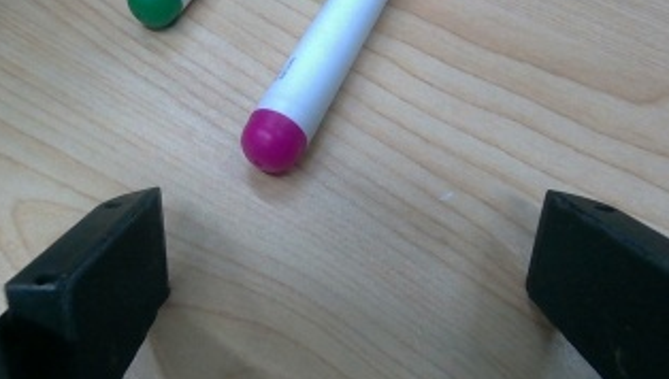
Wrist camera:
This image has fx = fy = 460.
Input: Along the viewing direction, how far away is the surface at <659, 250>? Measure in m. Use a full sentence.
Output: The estimated depth of the surface at <659, 250> from the camera is 0.068 m.
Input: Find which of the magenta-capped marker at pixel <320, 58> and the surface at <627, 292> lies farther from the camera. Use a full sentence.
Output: From the camera's viewpoint, the farther of the magenta-capped marker at pixel <320, 58> and the surface at <627, 292> is the magenta-capped marker at pixel <320, 58>.
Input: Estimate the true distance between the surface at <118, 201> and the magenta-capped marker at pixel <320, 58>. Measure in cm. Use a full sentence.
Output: As the crow flies, the surface at <118, 201> to the magenta-capped marker at pixel <320, 58> is 6.1 cm.
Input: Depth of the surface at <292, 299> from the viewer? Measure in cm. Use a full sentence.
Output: In camera coordinates, the surface at <292, 299> has a depth of 10.1 cm.
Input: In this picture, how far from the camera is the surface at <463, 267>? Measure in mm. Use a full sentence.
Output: The camera sees the surface at <463, 267> at a depth of 107 mm.
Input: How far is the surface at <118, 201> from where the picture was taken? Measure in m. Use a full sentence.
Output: The z-distance from the camera to the surface at <118, 201> is 0.081 m.
